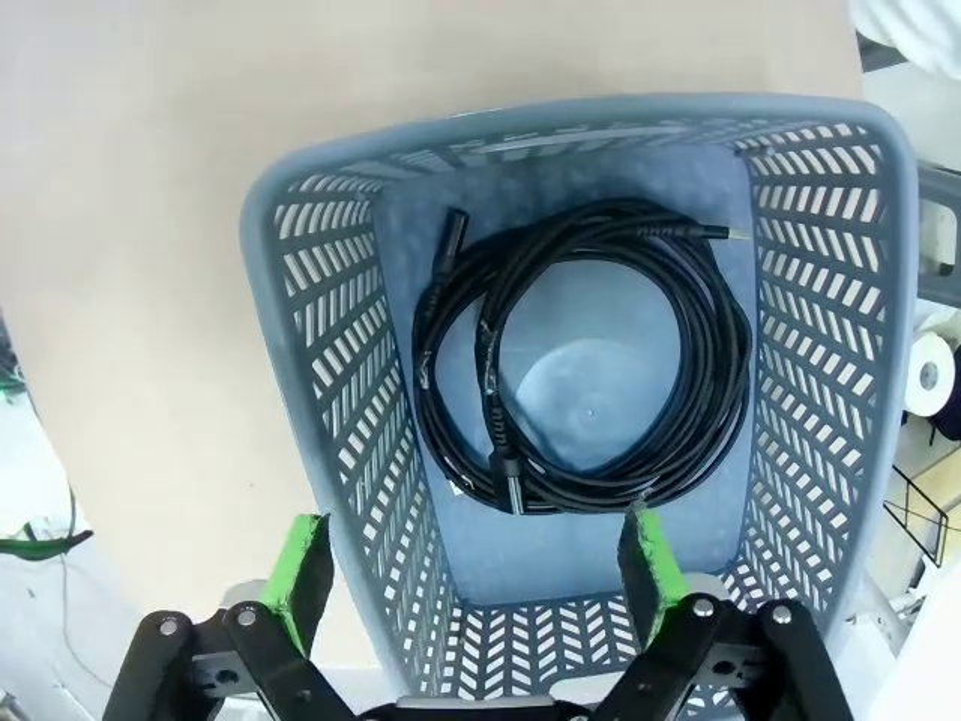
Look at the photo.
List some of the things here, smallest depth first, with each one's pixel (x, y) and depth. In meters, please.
coiled black cable: [704, 415], 0.289 m
blue plastic basket: [455, 595], 0.353 m
white paper roll: [931, 371], 1.109 m
black wire rack: [922, 520], 1.195 m

